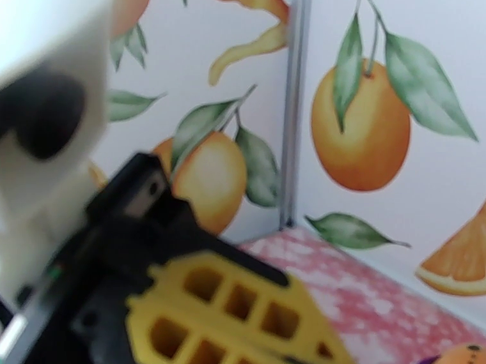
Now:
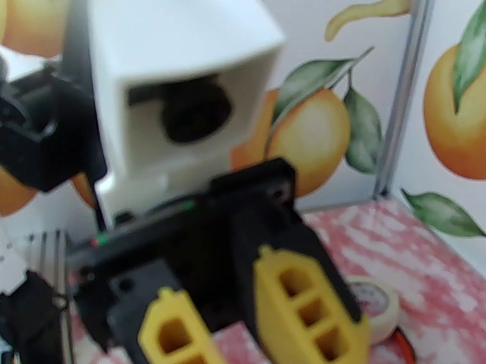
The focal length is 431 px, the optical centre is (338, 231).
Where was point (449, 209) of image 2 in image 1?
[352, 225]
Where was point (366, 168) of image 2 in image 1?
[267, 202]
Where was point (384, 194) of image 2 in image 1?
[289, 224]
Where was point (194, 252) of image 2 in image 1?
moved
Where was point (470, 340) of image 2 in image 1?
[392, 338]
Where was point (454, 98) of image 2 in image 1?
[338, 118]
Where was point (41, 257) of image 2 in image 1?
out of view
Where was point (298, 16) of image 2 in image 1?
[182, 66]
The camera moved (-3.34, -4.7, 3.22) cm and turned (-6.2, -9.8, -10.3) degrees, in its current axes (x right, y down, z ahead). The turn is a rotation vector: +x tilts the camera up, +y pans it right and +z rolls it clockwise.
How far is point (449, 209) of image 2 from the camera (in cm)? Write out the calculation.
In image 1: (352, 225)
Lens distortion: small
Without the rotation = (352, 225) rotated by (6.2, 9.8, 10.3) degrees = (432, 187)
Shift in y = 187 − 209 = -22 px
Pixels from centre = 187 − 231 = -44 px
Depth = (focal length × move down − pixels from centre × move ahead) ÷ shift = (431 × (-4.7) − (-44) × 3.22) ÷ (-22) = (-2025.7 − (-141.68)) ÷ (-22) = -1884.02 ÷ (-22) = 85.6 cm
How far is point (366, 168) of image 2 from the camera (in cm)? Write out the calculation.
In image 1: (267, 202)
Lens distortion: small
Without the rotation = (267, 202) rotated by (6.2, 9.8, 10.3) degrees = (351, 150)
Shift in y = 150 − 168 = -18 px
Pixels from centre = 150 − 231 = -81 px
Depth = (focal length × move down − pixels from centre × move ahead) ÷ shift = (431 × (-4.7) − (-81) × 3.22) ÷ (-18) = (-2025.7 − (-260.82)) ÷ (-18) = -1764.88 ÷ (-18) = 98.0 cm
